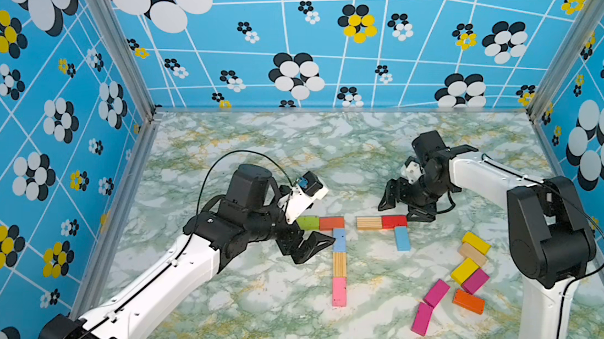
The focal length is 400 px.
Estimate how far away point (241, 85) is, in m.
1.21
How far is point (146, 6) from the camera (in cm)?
99.8
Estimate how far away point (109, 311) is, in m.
0.45
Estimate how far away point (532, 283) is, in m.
0.58
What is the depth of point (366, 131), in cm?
117.9
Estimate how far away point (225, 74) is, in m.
1.17
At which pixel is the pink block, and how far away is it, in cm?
(339, 285), 88.5 cm
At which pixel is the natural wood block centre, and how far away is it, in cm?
(364, 223), 98.1 cm
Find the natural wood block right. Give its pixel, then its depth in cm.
(475, 255), 91.9 cm
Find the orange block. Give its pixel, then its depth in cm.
(477, 305), 86.3 cm
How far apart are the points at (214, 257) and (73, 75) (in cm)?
62.3
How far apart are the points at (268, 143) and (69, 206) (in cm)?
50.3
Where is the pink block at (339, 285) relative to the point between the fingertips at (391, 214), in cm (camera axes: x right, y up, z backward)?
-13.4, -13.9, 9.8
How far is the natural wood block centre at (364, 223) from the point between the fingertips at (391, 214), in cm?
6.9
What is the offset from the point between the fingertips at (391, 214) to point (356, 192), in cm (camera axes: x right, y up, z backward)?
-8.0, 4.7, -6.0
